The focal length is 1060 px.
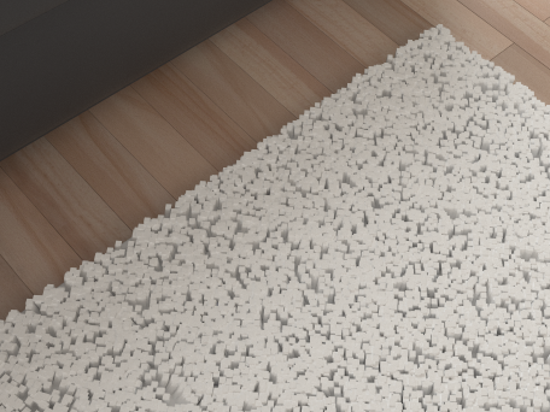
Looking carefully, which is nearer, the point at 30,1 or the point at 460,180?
the point at 30,1

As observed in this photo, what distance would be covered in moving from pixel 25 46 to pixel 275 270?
0.49 metres

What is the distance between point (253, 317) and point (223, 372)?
9 centimetres

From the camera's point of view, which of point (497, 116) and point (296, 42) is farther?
point (296, 42)

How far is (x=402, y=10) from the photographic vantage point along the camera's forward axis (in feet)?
6.48

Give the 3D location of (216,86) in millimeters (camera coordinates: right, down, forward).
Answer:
(-103, -210, 1868)

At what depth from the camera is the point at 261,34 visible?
1938 millimetres

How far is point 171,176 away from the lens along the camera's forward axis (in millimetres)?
1760

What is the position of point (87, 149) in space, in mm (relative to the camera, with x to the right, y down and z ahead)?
(-307, -95, 1788)

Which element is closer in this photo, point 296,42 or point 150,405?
point 150,405

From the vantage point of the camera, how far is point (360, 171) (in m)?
1.72

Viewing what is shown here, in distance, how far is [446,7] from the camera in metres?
1.98

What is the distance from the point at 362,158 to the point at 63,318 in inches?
20.5

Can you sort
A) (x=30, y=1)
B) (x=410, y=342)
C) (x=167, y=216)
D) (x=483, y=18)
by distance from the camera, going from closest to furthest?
(x=30, y=1) → (x=410, y=342) → (x=167, y=216) → (x=483, y=18)

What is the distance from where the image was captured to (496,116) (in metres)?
1.79

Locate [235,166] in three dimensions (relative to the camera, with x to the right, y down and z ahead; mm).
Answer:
(-62, -64, 1730)

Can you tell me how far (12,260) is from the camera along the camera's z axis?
167 cm

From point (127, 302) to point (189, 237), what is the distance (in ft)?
0.45

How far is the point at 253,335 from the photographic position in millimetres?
1562

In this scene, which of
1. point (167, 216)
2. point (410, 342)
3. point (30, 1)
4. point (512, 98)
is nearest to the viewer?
point (30, 1)

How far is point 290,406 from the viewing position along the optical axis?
1.51 metres

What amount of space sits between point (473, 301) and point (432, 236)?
0.38 feet

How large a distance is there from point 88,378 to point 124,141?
432 millimetres
